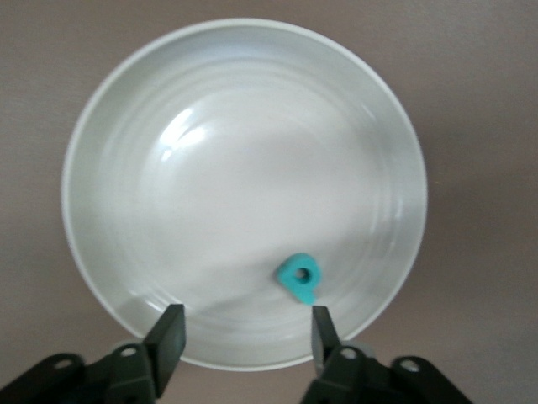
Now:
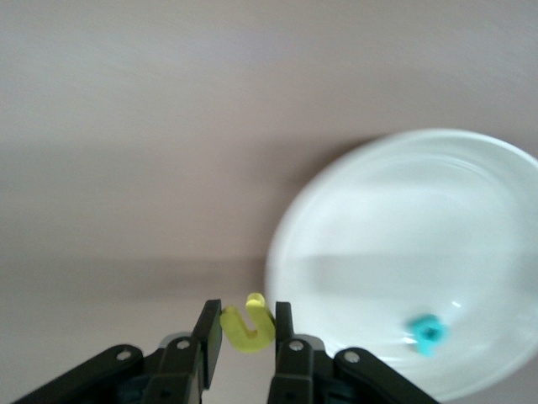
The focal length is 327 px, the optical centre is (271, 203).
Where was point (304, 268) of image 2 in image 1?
[125, 236]
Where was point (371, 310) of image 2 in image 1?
[227, 266]
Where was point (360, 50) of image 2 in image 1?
out of view
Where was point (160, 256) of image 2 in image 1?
out of view
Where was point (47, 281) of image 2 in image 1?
out of view
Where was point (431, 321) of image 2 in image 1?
[300, 261]
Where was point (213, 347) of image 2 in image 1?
on the gripper
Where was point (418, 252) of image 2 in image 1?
[250, 183]
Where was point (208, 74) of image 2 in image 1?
out of view
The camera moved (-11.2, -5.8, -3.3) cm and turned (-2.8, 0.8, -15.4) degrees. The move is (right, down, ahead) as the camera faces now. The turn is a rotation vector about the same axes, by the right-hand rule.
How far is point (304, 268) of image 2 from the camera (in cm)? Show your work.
In image 1: (125, 236)
Lens distortion: small
Without the rotation = (125, 236) rotated by (2.8, -0.8, 15.4) degrees = (118, 180)
Parallax in x = 118 - 304 = -186 px
Pixels from centre = 118 - 271 = -153 px
Depth = (focal length * move right - pixels from centre * move ahead) / parallax = (327 * (-11.2) - (-153) * (-3.3)) / (-186) = (-3662.4 - 504.9) / (-186) = -4167.3 / (-186) = 22.4 cm
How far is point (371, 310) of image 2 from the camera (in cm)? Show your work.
In image 1: (227, 266)
Lens distortion: small
Without the rotation = (227, 266) rotated by (2.8, -0.8, 15.4) degrees = (210, 235)
Parallax in x = 210 - 371 = -161 px
Pixels from centre = 210 - 271 = -61 px
Depth = (focal length * move right - pixels from centre * move ahead) / parallax = (327 * (-11.2) - (-61) * (-3.3)) / (-161) = (-3662.4 - 201.3) / (-161) = -3863.7 / (-161) = 24.0 cm
